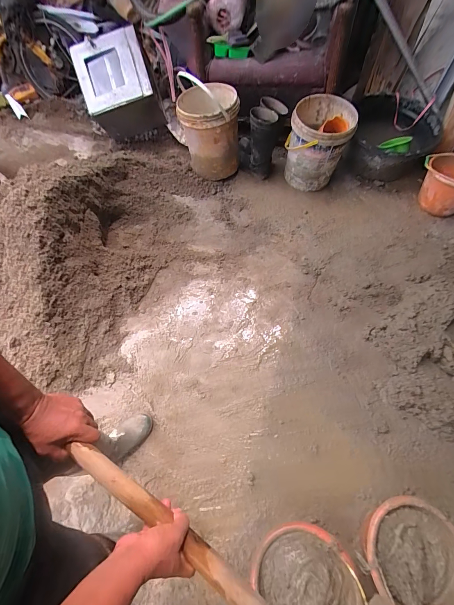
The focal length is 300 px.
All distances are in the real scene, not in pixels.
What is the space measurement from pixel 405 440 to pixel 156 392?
0.98m

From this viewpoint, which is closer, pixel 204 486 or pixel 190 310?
pixel 204 486

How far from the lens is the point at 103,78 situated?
1582 millimetres

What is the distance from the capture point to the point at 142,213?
5.192ft

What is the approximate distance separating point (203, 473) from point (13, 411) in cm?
80.7

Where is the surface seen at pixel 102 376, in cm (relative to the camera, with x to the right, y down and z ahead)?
(-51.1, 30.6, 122.4)

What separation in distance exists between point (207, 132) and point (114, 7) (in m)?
0.97

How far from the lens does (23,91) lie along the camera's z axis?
2012mm

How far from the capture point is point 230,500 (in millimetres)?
1044

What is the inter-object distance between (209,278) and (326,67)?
116.4 cm

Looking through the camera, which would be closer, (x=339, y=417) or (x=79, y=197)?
(x=339, y=417)

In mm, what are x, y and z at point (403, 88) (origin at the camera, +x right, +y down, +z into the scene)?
(1025, -1243, 1725)

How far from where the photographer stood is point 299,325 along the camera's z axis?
1.33 m

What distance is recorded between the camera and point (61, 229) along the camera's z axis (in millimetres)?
1181

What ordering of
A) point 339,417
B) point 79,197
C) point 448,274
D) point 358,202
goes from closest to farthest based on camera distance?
point 339,417 < point 79,197 < point 448,274 < point 358,202

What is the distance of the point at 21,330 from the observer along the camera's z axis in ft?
3.83

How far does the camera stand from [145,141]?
6.126 feet

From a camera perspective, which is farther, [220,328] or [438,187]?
[438,187]

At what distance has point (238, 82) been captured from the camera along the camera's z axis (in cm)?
159.2

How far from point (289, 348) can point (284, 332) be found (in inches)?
3.04

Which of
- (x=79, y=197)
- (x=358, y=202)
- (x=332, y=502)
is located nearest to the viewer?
(x=332, y=502)

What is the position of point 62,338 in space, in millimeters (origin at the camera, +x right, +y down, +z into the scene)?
(-667, 147, 1204)

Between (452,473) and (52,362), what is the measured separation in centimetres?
155.2
